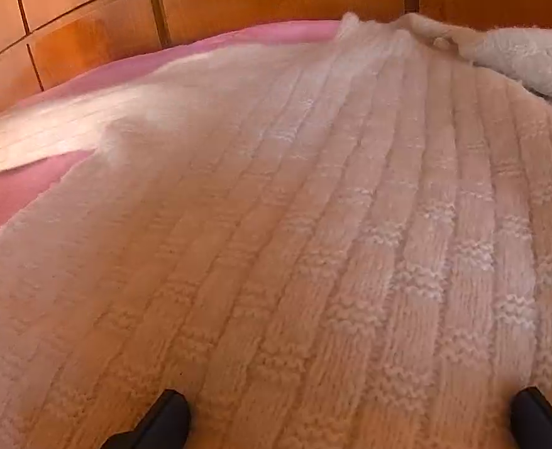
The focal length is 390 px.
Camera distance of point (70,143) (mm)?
333 mm
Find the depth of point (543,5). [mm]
340 mm
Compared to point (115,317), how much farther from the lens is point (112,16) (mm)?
451 mm
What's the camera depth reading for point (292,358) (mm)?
106 mm
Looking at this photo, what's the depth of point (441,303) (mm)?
108 mm
